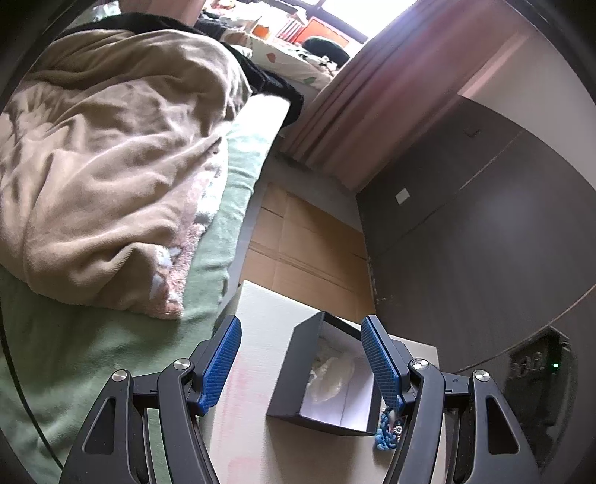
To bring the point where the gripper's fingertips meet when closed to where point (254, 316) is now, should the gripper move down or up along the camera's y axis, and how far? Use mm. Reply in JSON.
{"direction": "down", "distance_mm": 31}

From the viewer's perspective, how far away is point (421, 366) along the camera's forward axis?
72mm

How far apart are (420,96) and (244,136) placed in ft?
4.114

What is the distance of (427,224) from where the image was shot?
1002 millimetres

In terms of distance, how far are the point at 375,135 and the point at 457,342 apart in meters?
1.275

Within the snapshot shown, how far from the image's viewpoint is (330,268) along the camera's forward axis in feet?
3.576

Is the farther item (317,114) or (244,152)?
(317,114)

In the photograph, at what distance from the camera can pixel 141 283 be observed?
17.2cm

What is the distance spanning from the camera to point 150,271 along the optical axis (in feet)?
0.578

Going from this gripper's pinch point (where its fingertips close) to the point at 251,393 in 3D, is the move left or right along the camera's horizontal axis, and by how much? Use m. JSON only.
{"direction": "left", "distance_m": 0.047}

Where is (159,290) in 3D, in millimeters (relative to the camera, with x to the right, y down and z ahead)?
(-127, 29, 179)

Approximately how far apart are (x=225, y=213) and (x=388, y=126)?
1.359 meters

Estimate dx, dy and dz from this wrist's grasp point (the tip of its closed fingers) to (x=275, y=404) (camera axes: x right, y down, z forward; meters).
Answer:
(-0.024, 0.109, 0.062)

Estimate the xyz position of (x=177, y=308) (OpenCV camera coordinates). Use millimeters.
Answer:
(-118, 48, 196)

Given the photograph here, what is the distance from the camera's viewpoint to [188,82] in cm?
27.4

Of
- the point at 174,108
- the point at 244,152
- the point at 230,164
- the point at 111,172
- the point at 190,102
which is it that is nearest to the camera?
the point at 111,172

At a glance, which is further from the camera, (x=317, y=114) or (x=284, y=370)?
(x=317, y=114)

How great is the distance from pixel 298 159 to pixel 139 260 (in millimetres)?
1426

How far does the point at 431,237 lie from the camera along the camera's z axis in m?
0.950

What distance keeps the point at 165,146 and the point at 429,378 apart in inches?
13.30

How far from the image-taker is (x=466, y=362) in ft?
1.895

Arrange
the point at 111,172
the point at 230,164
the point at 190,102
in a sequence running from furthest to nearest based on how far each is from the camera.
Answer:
the point at 230,164
the point at 190,102
the point at 111,172

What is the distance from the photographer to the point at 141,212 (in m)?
0.195

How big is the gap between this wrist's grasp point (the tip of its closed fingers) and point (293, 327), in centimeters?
14.8

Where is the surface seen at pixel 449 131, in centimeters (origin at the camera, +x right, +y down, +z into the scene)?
(90.8, -76.9, 100.7)

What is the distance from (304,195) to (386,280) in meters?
0.675

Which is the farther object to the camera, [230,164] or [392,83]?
[392,83]
